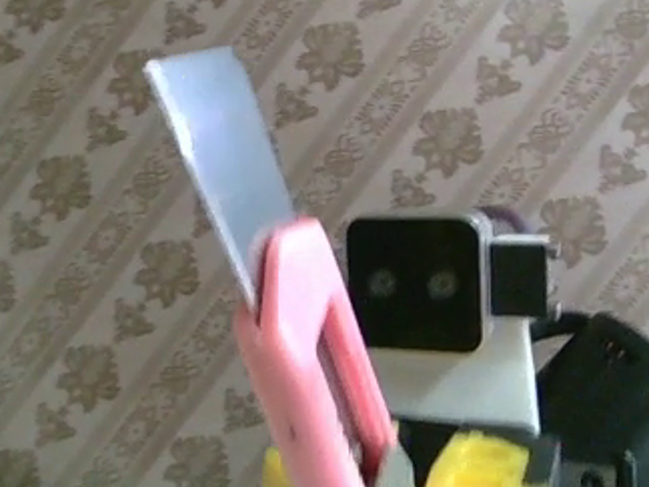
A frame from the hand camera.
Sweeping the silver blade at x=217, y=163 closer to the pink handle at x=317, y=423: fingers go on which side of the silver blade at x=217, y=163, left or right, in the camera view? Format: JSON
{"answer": "left"}
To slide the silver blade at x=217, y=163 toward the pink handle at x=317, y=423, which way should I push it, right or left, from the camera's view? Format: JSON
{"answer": "right"}
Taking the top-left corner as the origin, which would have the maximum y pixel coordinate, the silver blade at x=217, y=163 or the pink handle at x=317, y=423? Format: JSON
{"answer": "the pink handle"}
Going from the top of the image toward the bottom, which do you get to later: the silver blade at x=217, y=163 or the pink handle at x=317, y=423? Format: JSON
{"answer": "the pink handle"}
